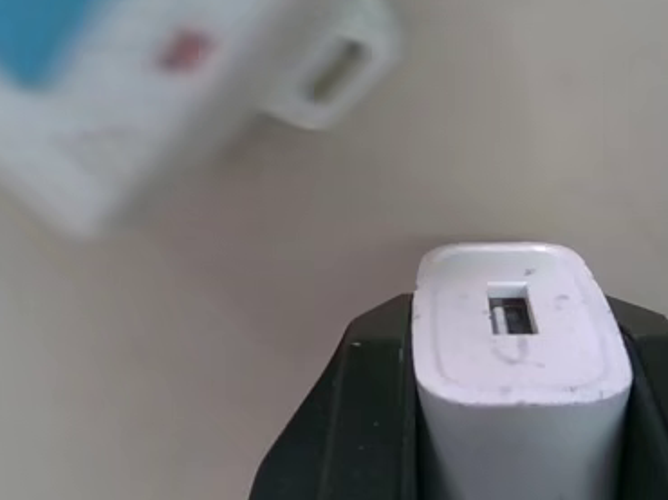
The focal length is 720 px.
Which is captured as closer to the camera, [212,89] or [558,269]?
[212,89]

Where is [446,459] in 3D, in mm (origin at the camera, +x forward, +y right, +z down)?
(73, 12, 22)

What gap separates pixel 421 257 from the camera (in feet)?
0.348

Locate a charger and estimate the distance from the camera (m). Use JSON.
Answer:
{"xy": [517, 425], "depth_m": 0.069}

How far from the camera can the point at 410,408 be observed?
71mm

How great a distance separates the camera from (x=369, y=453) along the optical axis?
66 millimetres

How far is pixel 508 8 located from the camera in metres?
0.094

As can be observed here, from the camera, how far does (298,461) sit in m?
0.068

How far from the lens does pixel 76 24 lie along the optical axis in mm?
68

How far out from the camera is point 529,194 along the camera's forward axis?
0.333 ft

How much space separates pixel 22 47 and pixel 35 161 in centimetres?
1.1

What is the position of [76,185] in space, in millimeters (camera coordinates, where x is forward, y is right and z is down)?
(73, -25, -6)

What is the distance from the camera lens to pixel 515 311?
0.284ft

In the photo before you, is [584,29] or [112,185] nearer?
[112,185]

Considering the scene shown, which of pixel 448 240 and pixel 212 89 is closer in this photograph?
pixel 212 89

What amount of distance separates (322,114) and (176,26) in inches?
1.18
